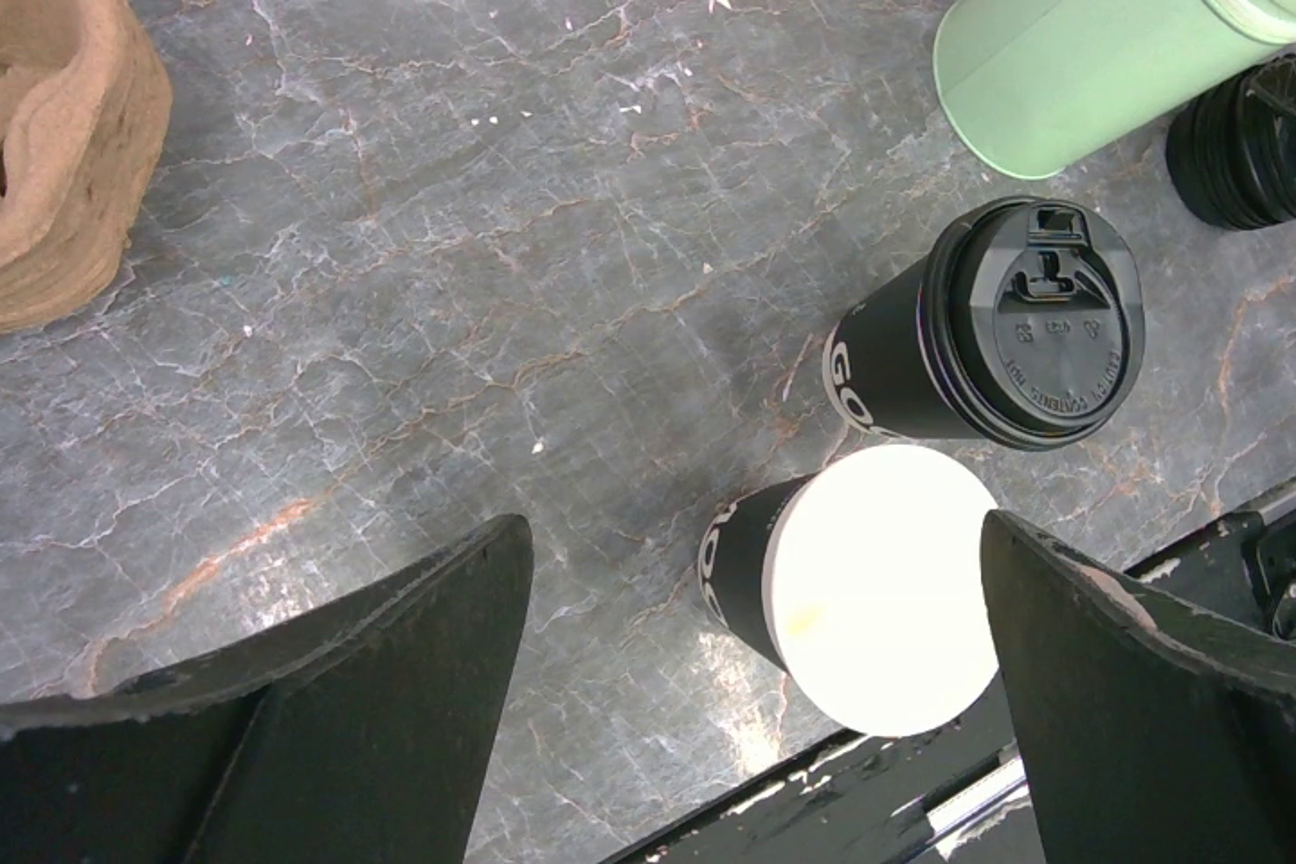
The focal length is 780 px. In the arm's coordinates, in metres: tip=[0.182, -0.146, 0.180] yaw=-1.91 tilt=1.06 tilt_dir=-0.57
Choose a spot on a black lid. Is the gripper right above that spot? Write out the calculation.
Black lid: pixel (1044, 292)
Spot straight below the gripper: (587, 535)
Error right in the image ≈ 0.131 m
Error up in the image ≈ 0.080 m
Image right, in the arm's axes = (cos(yaw), sin(yaw)) = (cos(-1.91), sin(-1.91)) = (-0.333, -0.943)
Image up, in the arm's axes = (-sin(yaw), cos(yaw)) = (0.943, -0.333)
Move = error right * image right + error up * image up = 0.131 * (-0.333, -0.943) + 0.080 * (0.943, -0.333) = (0.032, -0.150) m
Goal = tip + move = (0.182, -0.146) + (0.032, -0.150) = (0.214, -0.296) m
Length of the move = sqrt(0.032^2 + (-0.150)^2) = 0.153 m
Lined up (within 0.02 m)? 0.153 >= 0.02, so no
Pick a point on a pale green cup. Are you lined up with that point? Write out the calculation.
Pale green cup: pixel (1061, 71)
Spot straight below the gripper: (587, 535)
Error right in the image ≈ 0.190 m
Error up in the image ≈ 0.202 m
Image right, in the arm's axes = (cos(yaw), sin(yaw)) = (cos(-1.91), sin(-1.91)) = (-0.333, -0.943)
Image up, in the arm's axes = (-sin(yaw), cos(yaw)) = (0.943, -0.333)
Move = error right * image right + error up * image up = 0.190 * (-0.333, -0.943) + 0.202 * (0.943, -0.333) = (0.127, -0.246) m
Goal = tip + move = (0.182, -0.146) + (0.127, -0.246) = (0.309, -0.392) m
Length of the move = sqrt(0.127^2 + (-0.246)^2) = 0.277 m
Lined up (within 0.02 m)? 0.277 >= 0.02, so no
